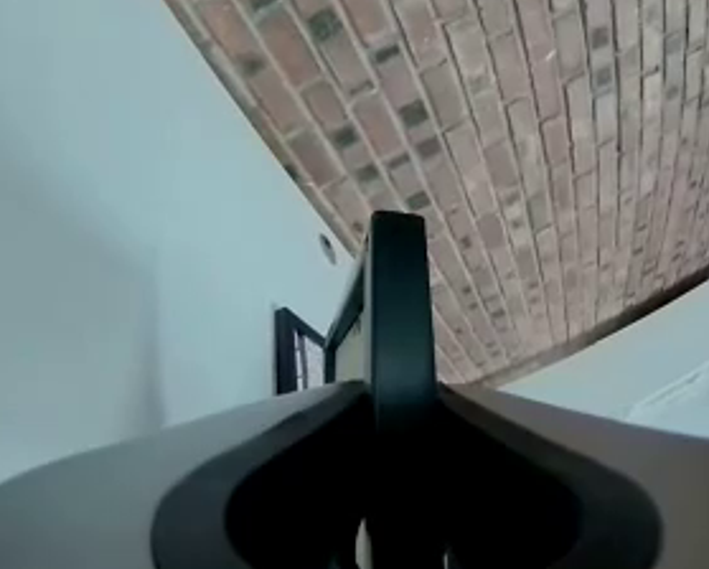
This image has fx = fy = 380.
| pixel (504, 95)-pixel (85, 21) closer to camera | Pixel (85, 21). |
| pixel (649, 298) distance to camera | 125.8 cm. |
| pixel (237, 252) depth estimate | 38.8 cm. |
